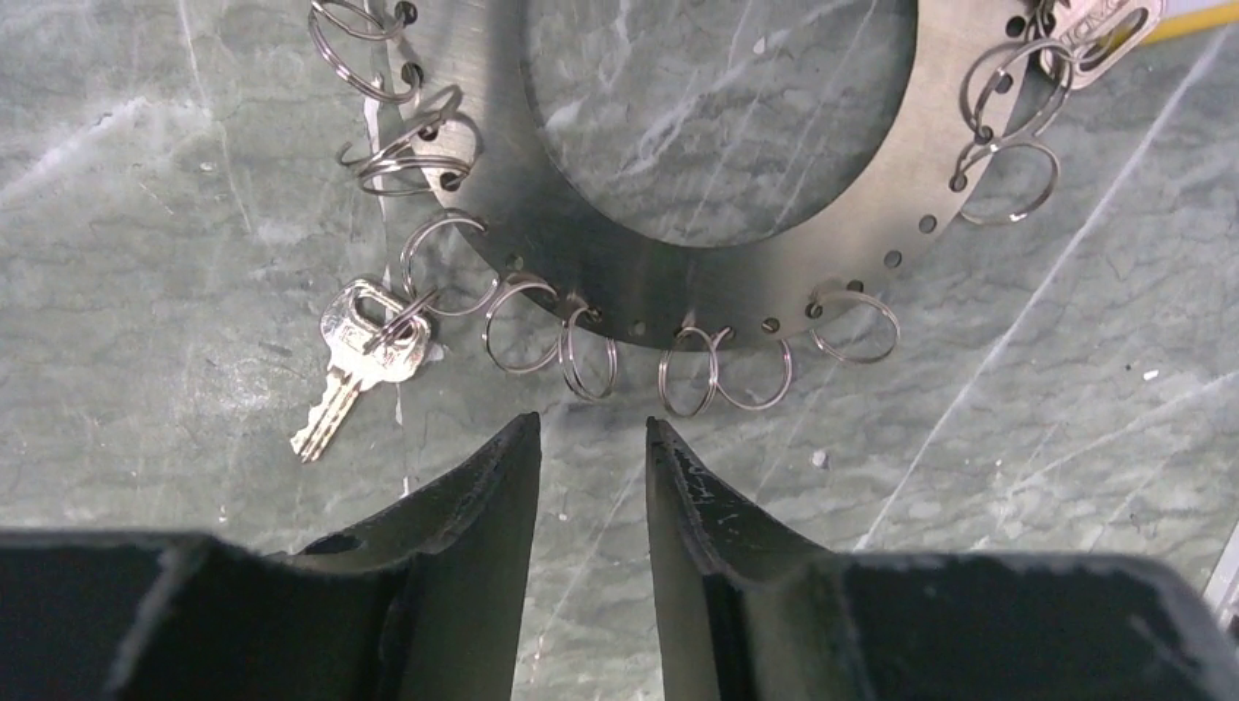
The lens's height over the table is 150 millimeters.
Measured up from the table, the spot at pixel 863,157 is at 0 millimeters.
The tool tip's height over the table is 18 millimeters.
